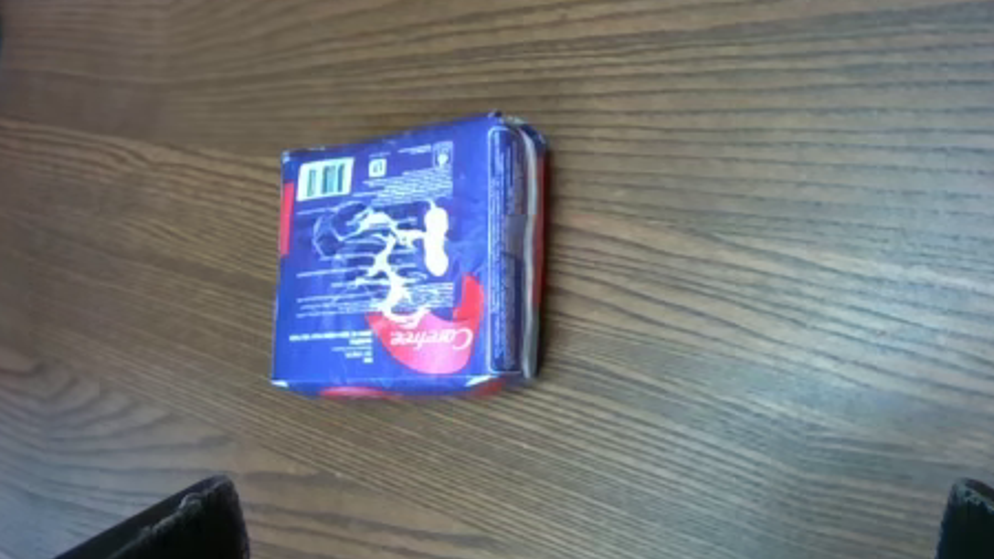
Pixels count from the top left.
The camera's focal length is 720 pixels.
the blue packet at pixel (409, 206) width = 127 millimetres
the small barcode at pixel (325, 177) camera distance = 344 millimetres
